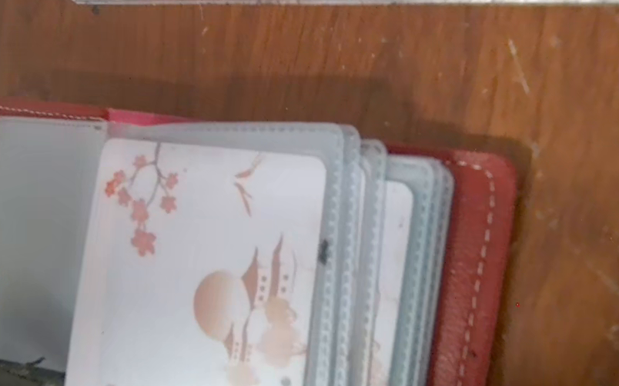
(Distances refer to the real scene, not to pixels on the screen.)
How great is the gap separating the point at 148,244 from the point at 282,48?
0.181 feet

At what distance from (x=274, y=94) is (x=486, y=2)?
52mm

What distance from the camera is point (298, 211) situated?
9.3 centimetres

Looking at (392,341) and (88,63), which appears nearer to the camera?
(392,341)

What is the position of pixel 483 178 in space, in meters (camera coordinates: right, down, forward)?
(0.032, -0.002, 0.095)

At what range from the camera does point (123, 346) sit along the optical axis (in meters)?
0.110

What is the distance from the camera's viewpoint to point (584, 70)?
9.2cm

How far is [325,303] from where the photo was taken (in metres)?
0.090

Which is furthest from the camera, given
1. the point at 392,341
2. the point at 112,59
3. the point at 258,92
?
the point at 112,59

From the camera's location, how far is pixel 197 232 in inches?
4.09

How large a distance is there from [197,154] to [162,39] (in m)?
0.061

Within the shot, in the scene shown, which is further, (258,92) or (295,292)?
(258,92)

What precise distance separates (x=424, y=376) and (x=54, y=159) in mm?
114

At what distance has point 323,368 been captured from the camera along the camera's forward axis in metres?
0.090

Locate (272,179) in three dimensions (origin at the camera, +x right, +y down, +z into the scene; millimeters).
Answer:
(-7, -2, 97)

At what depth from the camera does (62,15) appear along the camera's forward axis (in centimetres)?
18.1

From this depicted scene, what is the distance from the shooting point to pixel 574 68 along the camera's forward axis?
93 millimetres

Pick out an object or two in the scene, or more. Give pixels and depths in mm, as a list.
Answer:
- red card holder [480, 271]: 92 mm
- white credit card [199, 336]: 101 mm
